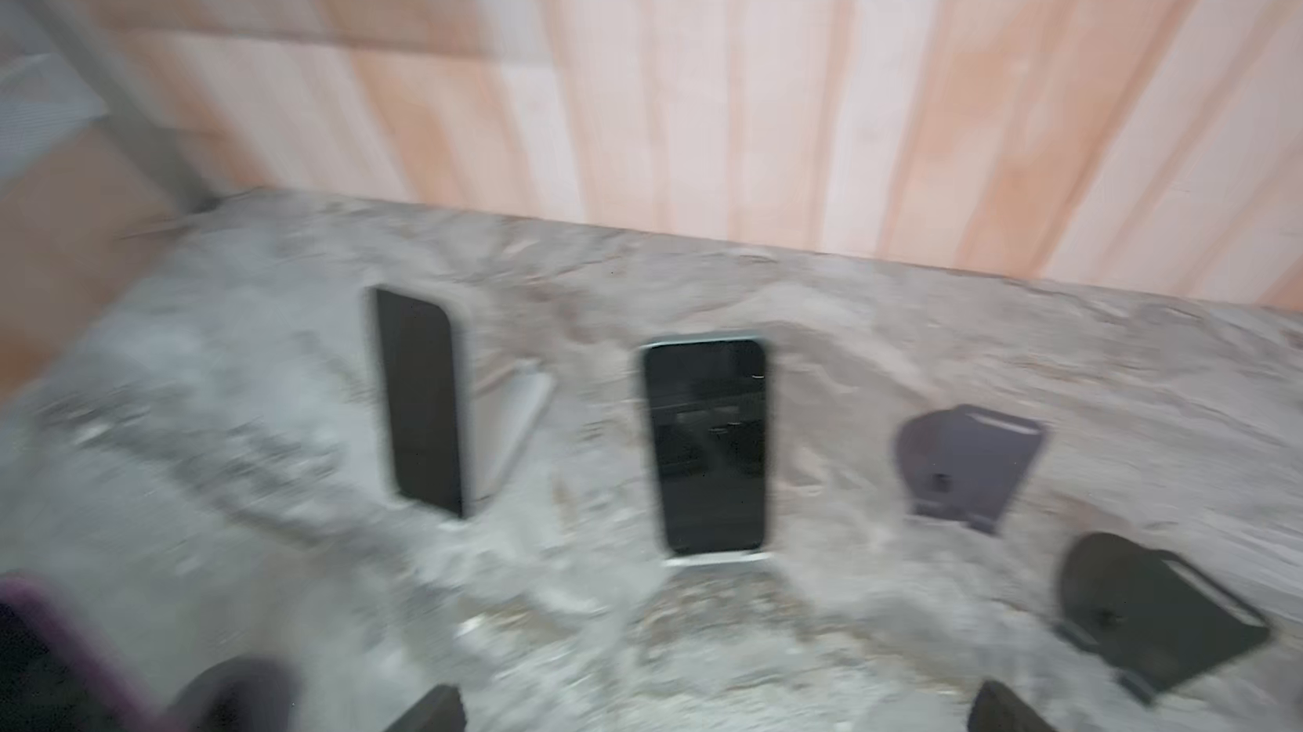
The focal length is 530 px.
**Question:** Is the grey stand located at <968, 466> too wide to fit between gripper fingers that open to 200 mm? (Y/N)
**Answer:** N.

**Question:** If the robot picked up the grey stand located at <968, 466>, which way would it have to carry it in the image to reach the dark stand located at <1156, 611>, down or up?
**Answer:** Down.

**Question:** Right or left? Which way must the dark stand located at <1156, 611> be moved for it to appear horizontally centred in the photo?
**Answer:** Left.

